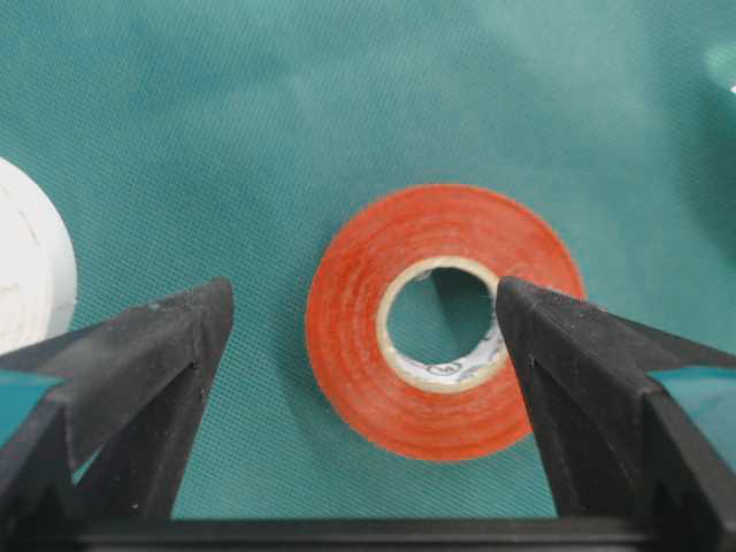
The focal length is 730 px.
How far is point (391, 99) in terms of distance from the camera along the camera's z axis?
0.669 feet

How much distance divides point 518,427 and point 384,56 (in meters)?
0.11

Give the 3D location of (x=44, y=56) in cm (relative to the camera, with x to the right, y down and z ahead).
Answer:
(-8.6, -5.9, 20.0)

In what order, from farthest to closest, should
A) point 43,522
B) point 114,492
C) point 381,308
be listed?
point 381,308 > point 114,492 > point 43,522

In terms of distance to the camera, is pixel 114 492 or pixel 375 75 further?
pixel 375 75

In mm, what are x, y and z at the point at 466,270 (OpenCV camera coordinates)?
(29, 0, 191)

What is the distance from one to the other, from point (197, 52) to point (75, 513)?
141 mm

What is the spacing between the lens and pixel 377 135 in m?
0.20

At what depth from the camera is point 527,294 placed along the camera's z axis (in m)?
0.15

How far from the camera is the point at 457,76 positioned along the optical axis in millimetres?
204

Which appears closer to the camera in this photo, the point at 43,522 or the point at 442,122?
the point at 43,522

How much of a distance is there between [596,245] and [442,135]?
5.5cm

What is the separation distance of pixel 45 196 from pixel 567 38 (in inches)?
5.91

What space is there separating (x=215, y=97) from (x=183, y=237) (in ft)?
0.13

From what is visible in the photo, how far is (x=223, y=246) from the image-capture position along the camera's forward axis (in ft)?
0.68

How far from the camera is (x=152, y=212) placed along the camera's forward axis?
20.6cm

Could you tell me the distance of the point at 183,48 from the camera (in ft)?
0.66

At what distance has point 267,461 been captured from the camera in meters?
0.21

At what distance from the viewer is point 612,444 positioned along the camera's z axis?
11.1 cm

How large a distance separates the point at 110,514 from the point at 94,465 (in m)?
0.01

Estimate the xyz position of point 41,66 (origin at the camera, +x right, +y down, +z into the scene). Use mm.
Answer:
(-87, -56, 200)

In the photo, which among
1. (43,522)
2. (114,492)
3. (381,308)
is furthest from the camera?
(381,308)
